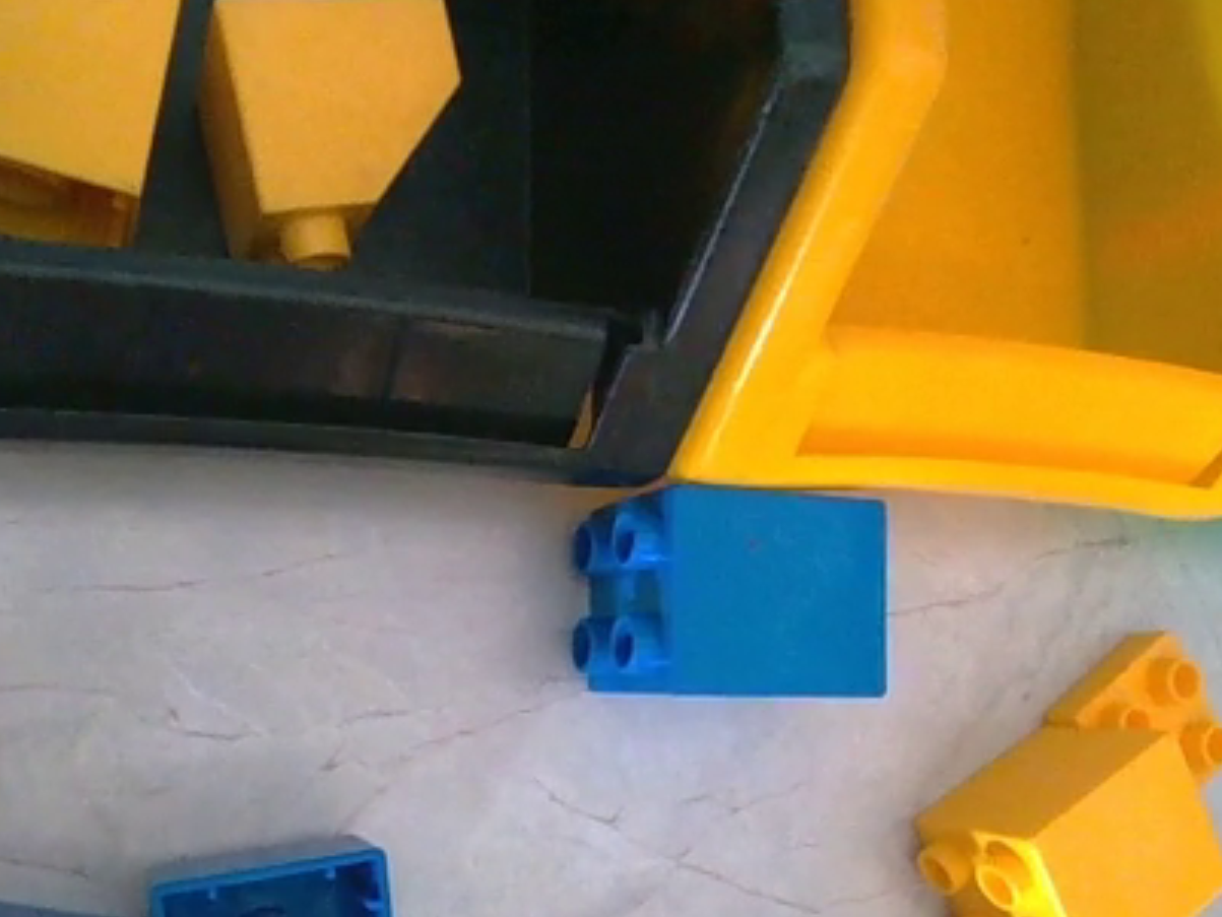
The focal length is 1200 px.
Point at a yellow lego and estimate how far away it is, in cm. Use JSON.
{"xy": [1083, 842], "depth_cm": 20.4}
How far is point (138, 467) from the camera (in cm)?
17.9
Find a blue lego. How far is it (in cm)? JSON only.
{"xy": [738, 592], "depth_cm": 18.1}
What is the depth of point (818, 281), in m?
0.155
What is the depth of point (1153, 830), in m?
0.210
